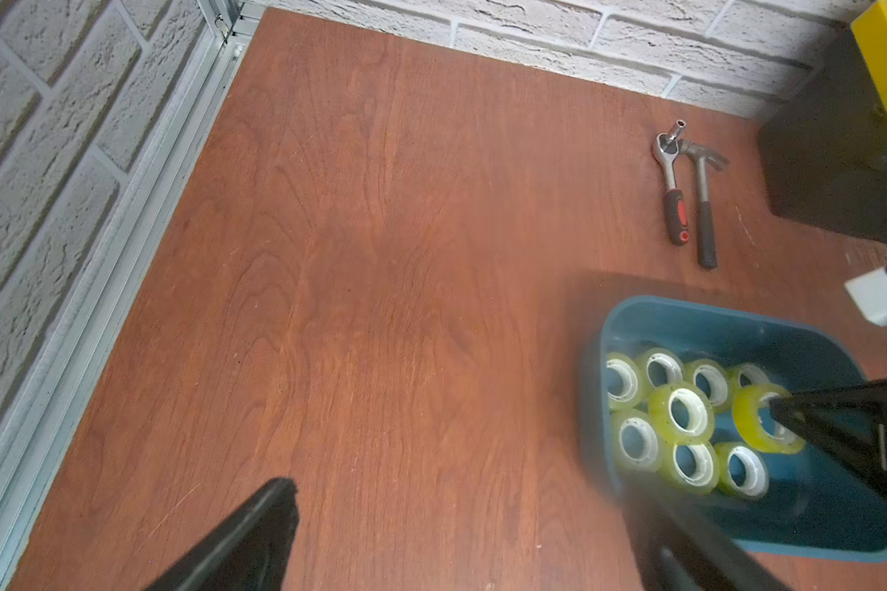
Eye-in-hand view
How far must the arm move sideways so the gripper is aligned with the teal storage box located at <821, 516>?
right: 30.5 centimeters

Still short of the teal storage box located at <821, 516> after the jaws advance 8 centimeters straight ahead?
yes

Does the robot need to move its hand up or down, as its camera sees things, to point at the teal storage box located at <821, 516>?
down

